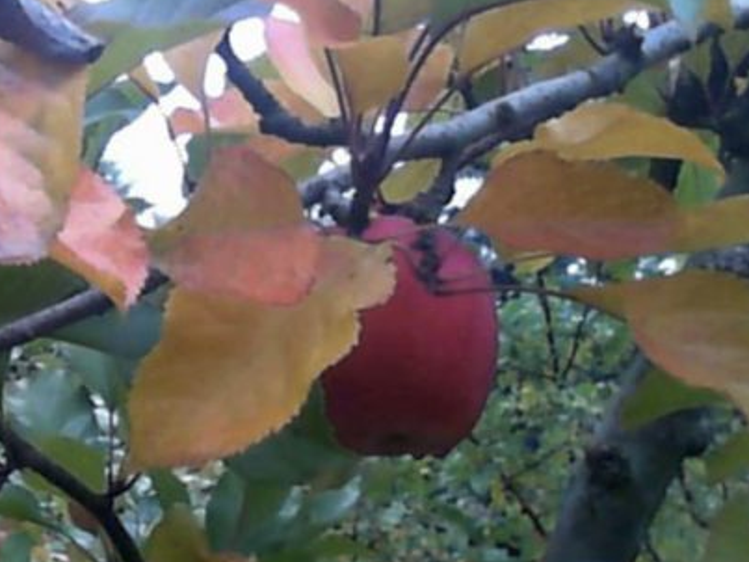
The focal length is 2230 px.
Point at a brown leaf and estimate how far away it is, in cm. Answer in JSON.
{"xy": [246, 360], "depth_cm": 52.9}
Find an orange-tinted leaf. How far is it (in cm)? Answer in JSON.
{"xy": [616, 213], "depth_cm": 58.4}
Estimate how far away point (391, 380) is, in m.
0.641
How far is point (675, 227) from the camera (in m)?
0.583
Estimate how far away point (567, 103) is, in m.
0.634
